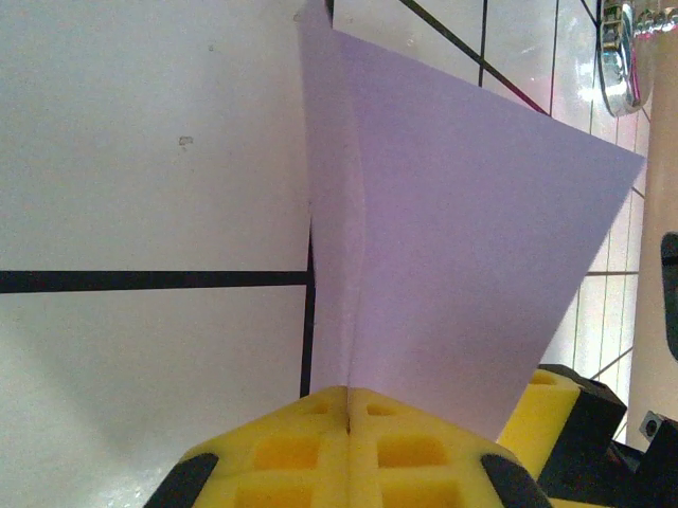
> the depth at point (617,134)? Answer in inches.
Somewhere near 16.3in.
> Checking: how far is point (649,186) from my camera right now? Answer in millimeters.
The camera is 578mm from point (649,186).
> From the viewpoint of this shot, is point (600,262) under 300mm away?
no
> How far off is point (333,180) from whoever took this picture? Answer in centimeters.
12.5cm from the camera.
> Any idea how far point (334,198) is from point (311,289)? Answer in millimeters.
Around 28mm.
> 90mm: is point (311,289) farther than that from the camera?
yes
